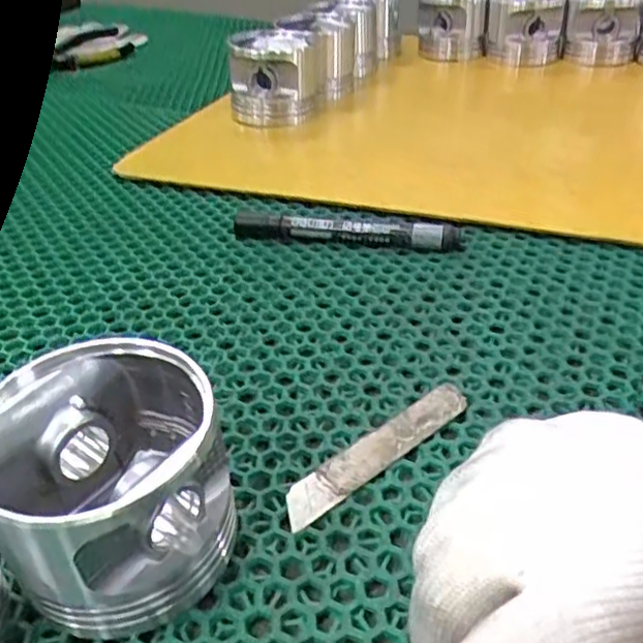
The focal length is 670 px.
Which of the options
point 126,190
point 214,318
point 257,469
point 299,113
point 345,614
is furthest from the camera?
point 299,113

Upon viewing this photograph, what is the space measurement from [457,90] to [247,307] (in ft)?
1.65

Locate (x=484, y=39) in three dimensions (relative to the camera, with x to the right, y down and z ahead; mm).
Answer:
(180, -311, 735)

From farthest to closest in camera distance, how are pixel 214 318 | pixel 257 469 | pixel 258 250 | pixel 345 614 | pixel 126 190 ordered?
pixel 126 190, pixel 258 250, pixel 214 318, pixel 257 469, pixel 345 614

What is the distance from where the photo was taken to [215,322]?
0.36m

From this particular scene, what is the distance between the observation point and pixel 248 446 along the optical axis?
29.2 cm

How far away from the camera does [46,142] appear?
57.7 cm

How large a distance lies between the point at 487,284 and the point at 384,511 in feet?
0.55

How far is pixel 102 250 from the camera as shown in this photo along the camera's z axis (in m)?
0.43

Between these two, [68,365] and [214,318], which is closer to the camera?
[68,365]

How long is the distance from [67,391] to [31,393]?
0.042 feet

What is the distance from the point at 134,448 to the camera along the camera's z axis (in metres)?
0.27

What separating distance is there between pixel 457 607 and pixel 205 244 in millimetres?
318

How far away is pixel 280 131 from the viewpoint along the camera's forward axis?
59.4cm

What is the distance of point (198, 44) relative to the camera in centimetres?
78.9

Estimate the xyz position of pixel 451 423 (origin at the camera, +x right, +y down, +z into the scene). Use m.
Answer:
(0.058, 0.046, 0.300)

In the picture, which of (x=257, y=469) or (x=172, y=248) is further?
(x=172, y=248)

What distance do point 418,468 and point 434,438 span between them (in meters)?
0.02

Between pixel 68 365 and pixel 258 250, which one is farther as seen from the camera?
pixel 258 250

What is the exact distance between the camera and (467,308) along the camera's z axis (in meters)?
0.37

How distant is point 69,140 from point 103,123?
0.04 meters

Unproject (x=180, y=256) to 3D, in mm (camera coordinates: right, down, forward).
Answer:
(-89, -41, 421)

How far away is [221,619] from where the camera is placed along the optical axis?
231mm
